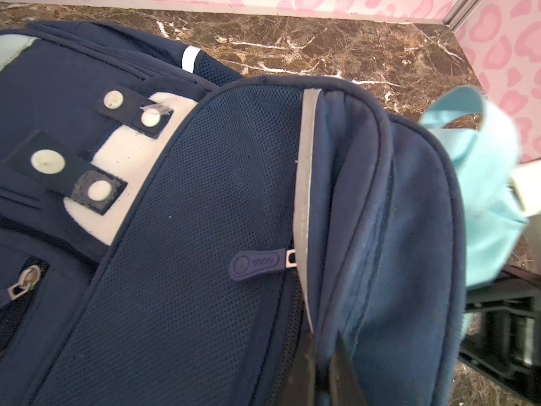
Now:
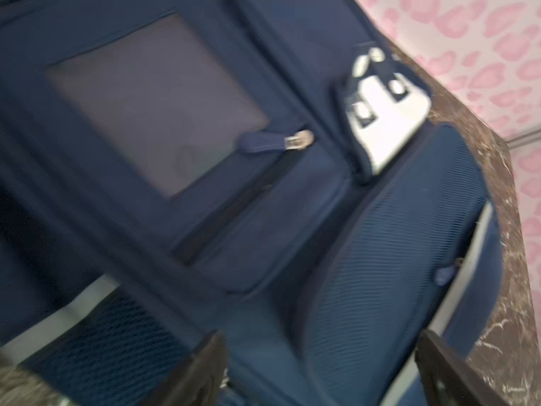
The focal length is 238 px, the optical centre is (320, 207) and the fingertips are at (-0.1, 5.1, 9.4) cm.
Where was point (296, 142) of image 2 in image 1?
[21, 286]
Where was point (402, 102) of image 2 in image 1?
[163, 130]
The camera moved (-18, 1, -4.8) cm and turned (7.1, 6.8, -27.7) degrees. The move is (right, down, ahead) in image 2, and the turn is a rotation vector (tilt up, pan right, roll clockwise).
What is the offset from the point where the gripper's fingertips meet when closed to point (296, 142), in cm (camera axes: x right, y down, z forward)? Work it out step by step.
In image 1: (21, 286)
Lens distortion: small
Without the rotation = (21, 286) rotated by (-7.1, -6.8, 27.7) degrees = (-80, 147)
Shift in x = -80 - 296 = -376 px
Pixels from centre = -80 - 320 = -400 px
Depth = (focal length · move right - pixels from centre · move ahead) / shift = (238 · (-18) - (-400) · (-4.8)) / (-376) = (-4284 - 1920) / (-376) = -6204 / (-376) = 16.5 cm
Right of the camera ≈ -1.7 cm
Down from the camera ≈ -4.3 cm
Offset = (right, down, depth) - fingertips = (-1.7, -4.3, 16.5) - (-0.1, 5.1, 9.4) = (-1.6, -9.4, 7.1) cm
Between the fingers? no
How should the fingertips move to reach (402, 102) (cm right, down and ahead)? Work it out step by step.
In image 1: (163, 130)
Lens distortion: small
Without the rotation = (163, 130) rotated by (-7.1, -6.8, 27.7) degrees = (180, 84)
Shift in x = 180 - 402 = -222 px
Pixels from centre = 180 - 320 = -140 px
Depth = (focal length · move right - pixels from centre · move ahead) / shift = (238 · (-18) - (-140) · (-4.8)) / (-222) = (-4284 - 672) / (-222) = -4956 / (-222) = 22.3 cm
Right of the camera ≈ 7.7 cm
Down from the camera ≈ -9.3 cm
Offset = (right, down, depth) - fingertips = (7.7, -9.3, 22.3) - (-0.1, 5.1, 9.4) = (7.8, -14.4, 12.9) cm
Between the fingers? no
